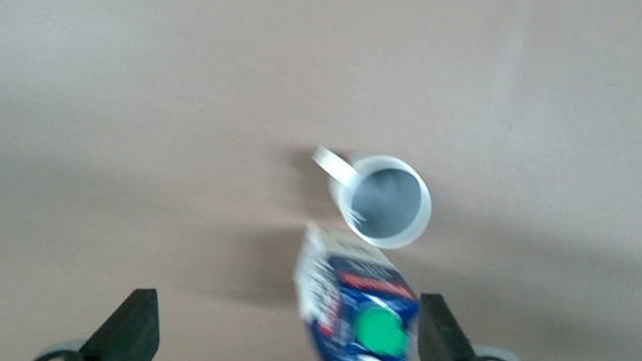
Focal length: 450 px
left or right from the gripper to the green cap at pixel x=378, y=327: right
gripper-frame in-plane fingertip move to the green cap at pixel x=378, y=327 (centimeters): 5.2 right / 7.0 down
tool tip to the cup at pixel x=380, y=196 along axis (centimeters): 35.1
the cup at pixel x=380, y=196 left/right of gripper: right
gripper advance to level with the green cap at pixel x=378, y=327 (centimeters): 13.1
